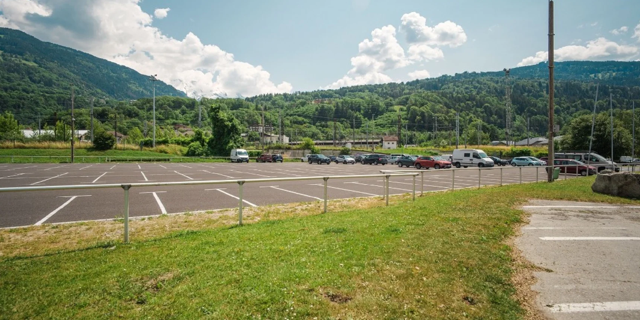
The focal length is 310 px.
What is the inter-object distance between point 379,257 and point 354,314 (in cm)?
155

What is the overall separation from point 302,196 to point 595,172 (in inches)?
1146

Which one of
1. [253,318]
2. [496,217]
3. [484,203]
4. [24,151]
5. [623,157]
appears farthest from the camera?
[623,157]

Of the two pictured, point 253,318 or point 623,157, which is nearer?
point 253,318

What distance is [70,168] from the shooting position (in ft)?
96.3

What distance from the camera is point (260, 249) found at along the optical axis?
4.75 meters

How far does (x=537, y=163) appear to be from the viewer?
39.4m

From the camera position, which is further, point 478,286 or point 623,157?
point 623,157

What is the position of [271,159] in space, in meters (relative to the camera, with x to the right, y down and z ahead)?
(-9.39, -0.09, 58.65)

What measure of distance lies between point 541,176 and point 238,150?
144 ft

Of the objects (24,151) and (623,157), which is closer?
(24,151)

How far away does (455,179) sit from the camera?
20.4m

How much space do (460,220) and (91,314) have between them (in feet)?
22.2

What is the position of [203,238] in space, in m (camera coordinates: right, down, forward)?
(-2.08, 1.39, 5.42)

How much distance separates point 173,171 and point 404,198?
22.8 metres

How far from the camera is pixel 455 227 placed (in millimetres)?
6425

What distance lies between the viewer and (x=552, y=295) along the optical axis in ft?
11.8

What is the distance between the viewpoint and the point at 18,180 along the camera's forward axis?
56.5ft

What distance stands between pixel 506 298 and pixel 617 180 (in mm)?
12062

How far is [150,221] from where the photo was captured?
713 centimetres

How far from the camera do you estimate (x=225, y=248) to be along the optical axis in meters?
4.78

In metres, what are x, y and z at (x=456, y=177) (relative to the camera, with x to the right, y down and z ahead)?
(9.58, 1.28, 21.79)

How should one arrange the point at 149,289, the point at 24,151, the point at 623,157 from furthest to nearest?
the point at 623,157 > the point at 24,151 > the point at 149,289
